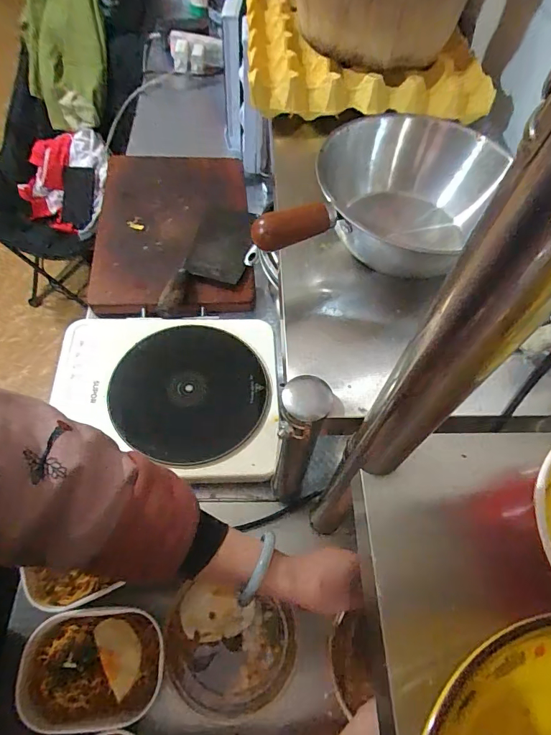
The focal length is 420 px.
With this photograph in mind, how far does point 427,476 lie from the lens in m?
0.46

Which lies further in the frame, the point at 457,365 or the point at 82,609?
the point at 82,609

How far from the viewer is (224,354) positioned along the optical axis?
607 mm

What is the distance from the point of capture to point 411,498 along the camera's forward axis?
474 millimetres

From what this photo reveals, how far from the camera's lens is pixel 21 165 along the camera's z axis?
136.4cm

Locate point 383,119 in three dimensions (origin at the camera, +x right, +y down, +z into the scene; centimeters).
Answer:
(10.5, -24.2, 41.6)

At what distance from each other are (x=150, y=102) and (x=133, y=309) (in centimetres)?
68.2

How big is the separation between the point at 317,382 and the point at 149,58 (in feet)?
3.96

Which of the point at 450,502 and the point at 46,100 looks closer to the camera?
the point at 450,502

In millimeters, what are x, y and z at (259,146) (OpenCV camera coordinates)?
(-31, -432, 829)

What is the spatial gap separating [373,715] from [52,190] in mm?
1569

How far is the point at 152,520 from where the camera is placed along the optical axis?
0.32m

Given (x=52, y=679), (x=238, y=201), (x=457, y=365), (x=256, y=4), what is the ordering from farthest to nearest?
(x=238, y=201) > (x=256, y=4) > (x=52, y=679) > (x=457, y=365)

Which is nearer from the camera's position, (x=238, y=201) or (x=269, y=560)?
(x=269, y=560)

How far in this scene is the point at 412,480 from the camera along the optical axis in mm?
469

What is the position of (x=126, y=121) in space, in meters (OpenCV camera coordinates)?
(-0.407, -0.671, 1.155)

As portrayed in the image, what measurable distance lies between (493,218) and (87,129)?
1.51 metres

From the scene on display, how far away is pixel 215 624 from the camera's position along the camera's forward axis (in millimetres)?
431

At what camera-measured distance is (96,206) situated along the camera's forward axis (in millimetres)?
1329

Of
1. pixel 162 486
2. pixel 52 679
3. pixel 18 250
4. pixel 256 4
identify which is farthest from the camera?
pixel 18 250

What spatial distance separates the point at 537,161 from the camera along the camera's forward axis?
0.376 ft

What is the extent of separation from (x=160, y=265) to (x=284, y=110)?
0.34m

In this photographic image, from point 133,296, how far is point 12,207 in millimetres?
1008
